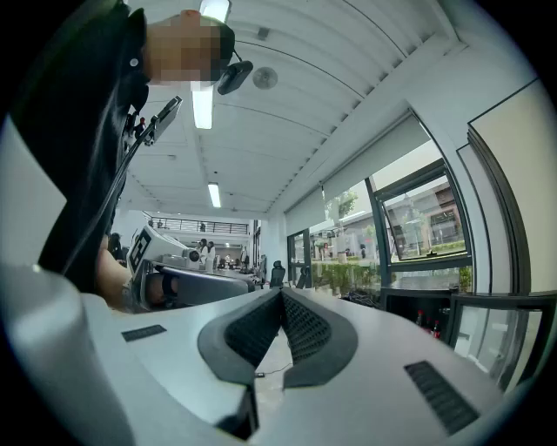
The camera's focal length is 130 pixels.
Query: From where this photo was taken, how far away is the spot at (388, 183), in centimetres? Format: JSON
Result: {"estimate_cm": 125.2}
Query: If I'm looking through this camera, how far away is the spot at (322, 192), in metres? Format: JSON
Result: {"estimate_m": 2.327}
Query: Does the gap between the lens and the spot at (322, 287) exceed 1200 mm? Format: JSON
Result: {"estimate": true}
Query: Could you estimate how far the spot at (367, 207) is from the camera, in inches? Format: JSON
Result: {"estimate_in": 60.2}
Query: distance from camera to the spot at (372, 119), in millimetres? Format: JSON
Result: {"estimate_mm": 1067}
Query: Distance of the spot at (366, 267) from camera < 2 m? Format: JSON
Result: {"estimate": true}
